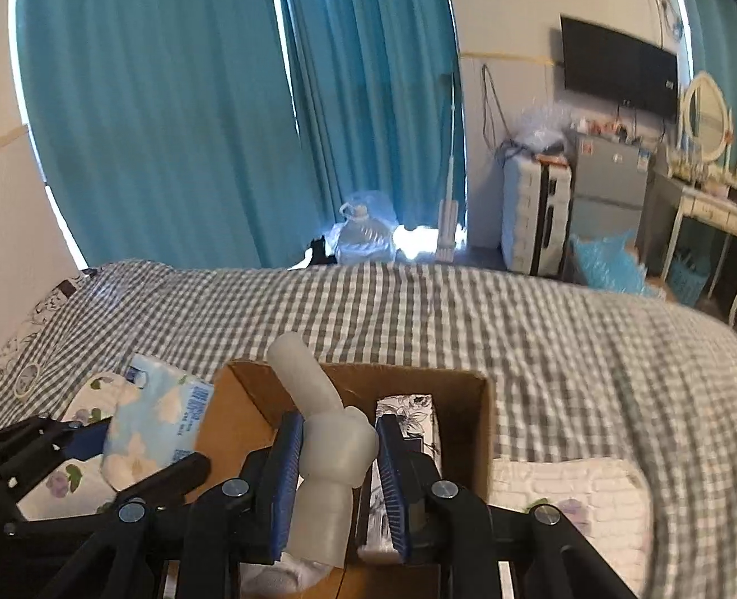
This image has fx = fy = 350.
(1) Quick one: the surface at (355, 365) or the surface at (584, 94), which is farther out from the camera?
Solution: surface at (584, 94)
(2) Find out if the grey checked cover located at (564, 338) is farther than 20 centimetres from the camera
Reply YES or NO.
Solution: YES
